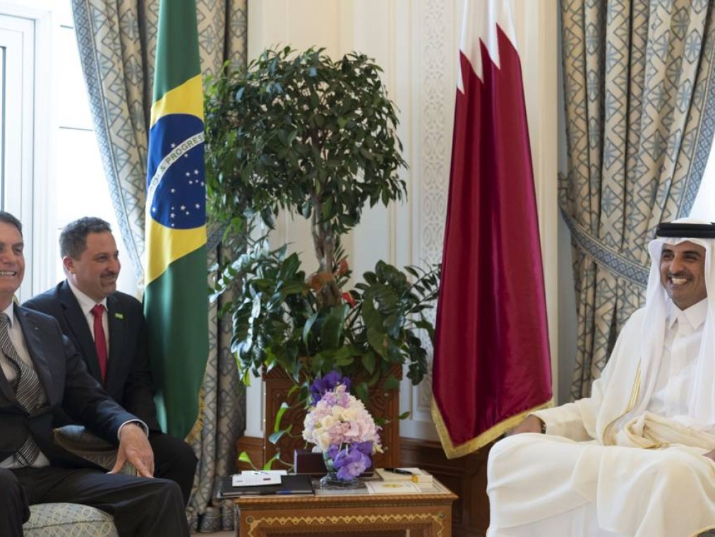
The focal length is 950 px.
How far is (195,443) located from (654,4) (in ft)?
9.75

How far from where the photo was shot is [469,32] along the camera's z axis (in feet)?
14.0

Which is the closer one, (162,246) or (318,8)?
(162,246)

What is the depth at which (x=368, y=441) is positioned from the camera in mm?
3556

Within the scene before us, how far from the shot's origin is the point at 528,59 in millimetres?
4402

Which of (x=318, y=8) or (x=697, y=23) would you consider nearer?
(x=697, y=23)

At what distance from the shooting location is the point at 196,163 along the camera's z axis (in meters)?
4.02

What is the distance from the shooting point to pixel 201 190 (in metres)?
4.03

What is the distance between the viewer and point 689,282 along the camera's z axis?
3.41m

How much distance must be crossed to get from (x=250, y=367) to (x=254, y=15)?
1.84 metres

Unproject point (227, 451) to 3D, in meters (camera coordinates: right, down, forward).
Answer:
(-0.67, 0.94, 4.91)

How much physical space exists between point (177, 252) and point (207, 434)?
4.01 feet

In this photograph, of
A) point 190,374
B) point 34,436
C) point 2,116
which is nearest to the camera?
point 34,436

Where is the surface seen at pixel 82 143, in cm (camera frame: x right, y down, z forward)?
(-141, -64, 487)

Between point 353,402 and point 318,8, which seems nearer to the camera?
point 353,402

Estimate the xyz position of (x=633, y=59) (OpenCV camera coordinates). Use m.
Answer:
(1.23, -0.93, 4.27)

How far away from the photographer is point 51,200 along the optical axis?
15.4 feet

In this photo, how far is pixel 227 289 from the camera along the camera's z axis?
190 inches

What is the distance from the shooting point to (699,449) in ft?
10.2

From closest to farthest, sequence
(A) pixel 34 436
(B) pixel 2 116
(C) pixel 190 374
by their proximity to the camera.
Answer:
(A) pixel 34 436
(C) pixel 190 374
(B) pixel 2 116

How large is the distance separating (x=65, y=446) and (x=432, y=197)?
7.19ft

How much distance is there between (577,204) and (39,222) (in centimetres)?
259

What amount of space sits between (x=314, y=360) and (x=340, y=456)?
2.23 ft
